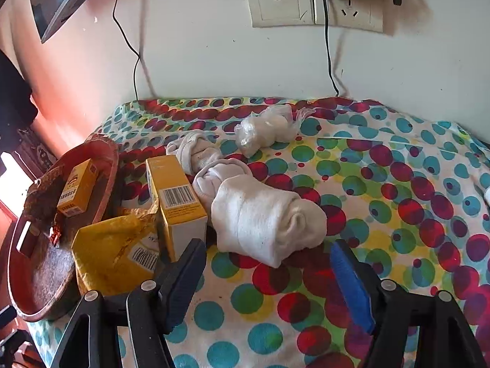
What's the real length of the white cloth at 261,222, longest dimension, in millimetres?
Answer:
Around 79 millimetres
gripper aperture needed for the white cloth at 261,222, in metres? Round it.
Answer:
Around 0.05 metres
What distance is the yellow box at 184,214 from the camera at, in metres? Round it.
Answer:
Around 0.14 metres
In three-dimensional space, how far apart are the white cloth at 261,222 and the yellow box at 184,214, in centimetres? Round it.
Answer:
Around 5 centimetres
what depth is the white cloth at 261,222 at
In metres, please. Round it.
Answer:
Around 0.13 metres
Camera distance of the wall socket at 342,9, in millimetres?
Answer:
Around 175 millimetres
